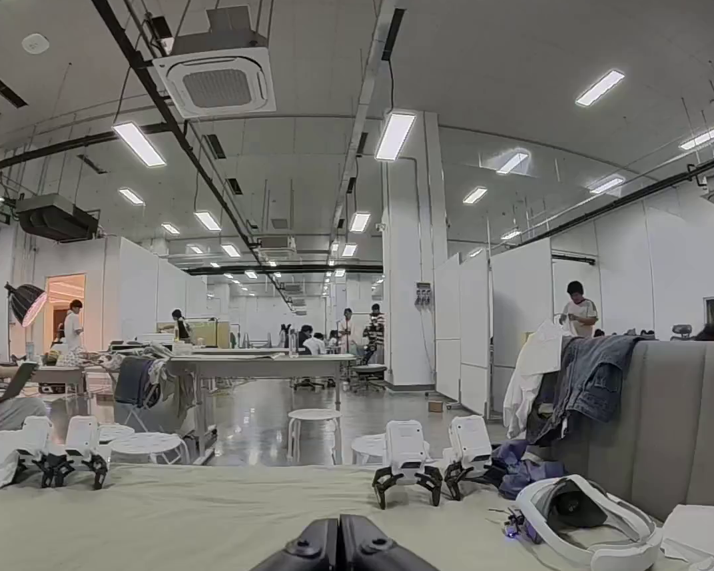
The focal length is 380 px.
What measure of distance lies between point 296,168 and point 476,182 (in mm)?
3681

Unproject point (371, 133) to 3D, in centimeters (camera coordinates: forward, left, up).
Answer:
(676.6, -27.2, 283.9)

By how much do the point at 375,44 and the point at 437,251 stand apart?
3516 millimetres

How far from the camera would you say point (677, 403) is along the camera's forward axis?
20.04 inches

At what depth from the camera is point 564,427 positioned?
2.513ft

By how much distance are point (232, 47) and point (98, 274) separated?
5.45m

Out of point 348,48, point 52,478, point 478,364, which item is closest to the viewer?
point 52,478

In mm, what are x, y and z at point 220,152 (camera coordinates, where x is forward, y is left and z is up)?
(7110, 2694, 2752)

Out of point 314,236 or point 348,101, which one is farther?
point 314,236

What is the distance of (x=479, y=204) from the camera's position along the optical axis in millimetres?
7906

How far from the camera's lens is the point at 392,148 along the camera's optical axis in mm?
4999

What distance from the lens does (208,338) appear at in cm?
702.8

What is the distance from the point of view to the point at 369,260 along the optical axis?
7.87m

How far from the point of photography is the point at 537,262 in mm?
3350

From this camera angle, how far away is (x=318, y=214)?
8411 millimetres

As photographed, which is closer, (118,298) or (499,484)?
(499,484)

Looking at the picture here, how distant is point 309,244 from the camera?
816.8cm

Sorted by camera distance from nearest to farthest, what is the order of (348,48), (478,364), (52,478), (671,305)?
(52,478) → (478,364) → (348,48) → (671,305)

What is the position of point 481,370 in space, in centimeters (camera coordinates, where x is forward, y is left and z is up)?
(382.6, -134.1, -87.6)

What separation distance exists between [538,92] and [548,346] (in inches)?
252.29

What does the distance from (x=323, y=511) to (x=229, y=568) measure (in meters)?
0.28

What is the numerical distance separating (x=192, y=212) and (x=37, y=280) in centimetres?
363.2

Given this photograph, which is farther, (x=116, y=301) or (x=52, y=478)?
(x=116, y=301)
